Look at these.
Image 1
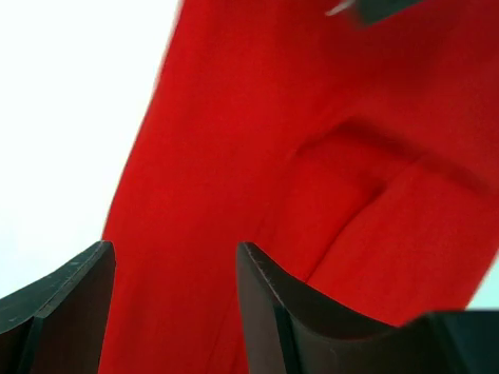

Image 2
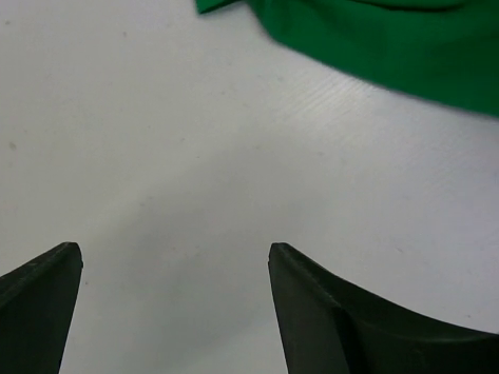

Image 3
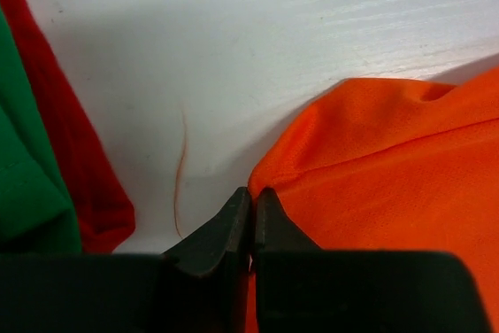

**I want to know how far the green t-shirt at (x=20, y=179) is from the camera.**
around 0.096 metres

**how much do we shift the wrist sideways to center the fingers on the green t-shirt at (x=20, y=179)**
left: 0.064 metres

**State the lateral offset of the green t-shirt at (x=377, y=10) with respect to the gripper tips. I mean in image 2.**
right: 0.126 metres

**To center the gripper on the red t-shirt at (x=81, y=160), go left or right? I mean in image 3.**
left

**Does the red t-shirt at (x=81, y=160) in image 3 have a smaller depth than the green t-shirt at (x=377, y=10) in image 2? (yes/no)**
yes

